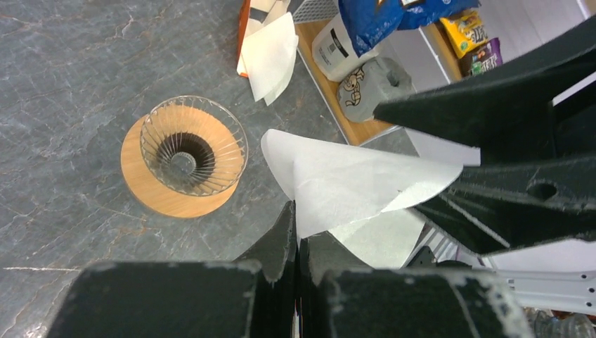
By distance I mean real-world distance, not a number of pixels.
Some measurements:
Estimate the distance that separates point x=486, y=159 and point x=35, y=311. Approximately 46.3 centimeters.
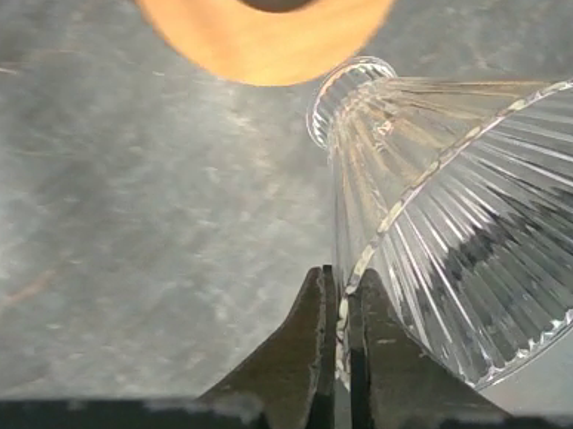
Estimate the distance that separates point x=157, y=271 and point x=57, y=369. Approximately 8.6 centimeters.
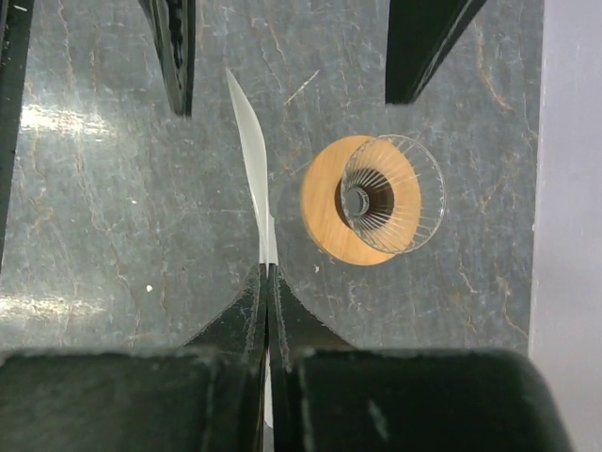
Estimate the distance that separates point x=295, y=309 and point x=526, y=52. Approximately 71.0 centimeters.
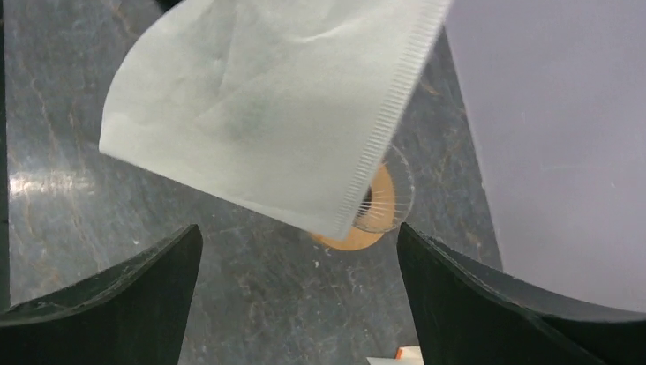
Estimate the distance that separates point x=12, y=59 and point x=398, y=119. Approximately 49.9 centimeters.
